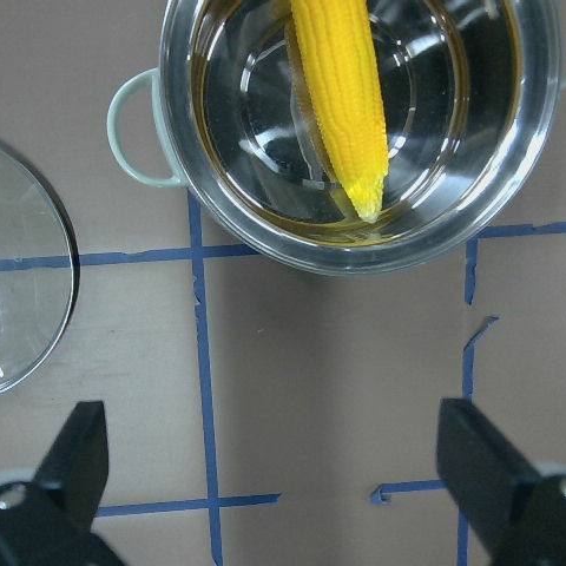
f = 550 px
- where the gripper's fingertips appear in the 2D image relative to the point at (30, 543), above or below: Above.
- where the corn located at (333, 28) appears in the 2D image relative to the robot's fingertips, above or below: Above.
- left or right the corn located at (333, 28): Right.
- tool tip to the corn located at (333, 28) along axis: 9.1 in.
